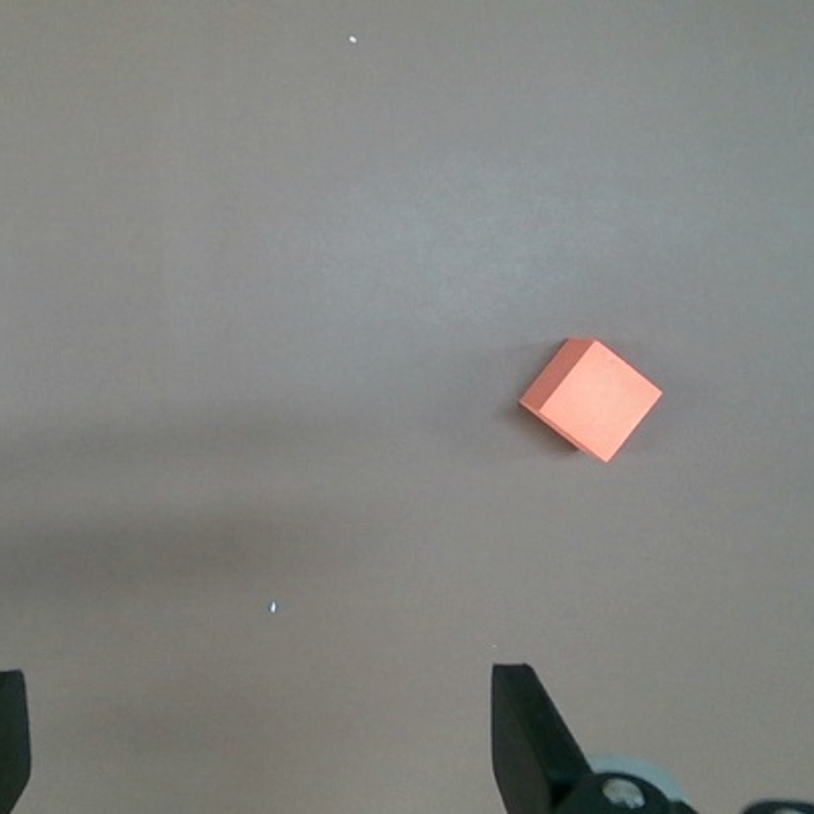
For alignment with the orange cube located at [589, 395], the direction of travel is right.
In the pointing direction, the distance still to close between the jaws and the orange cube located at [589, 395] is 14.4 inches.
Going by the hand-eye camera, the hand must shift toward the orange cube located at [589, 395] up.
